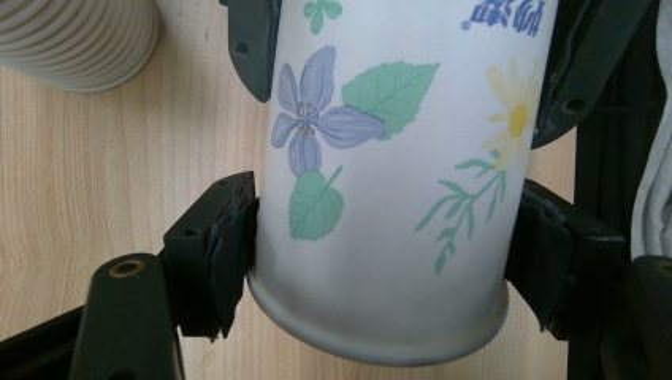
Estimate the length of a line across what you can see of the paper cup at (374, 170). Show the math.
Physical span: about 4.7 cm
Edge pixels: (267, 157), (520, 188)
Apparent span = sqrt((520 - 267)^2 + (188 - 157)^2) = 255 px
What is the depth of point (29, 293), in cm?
17.4
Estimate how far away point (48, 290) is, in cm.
17.4
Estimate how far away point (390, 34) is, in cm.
5.0
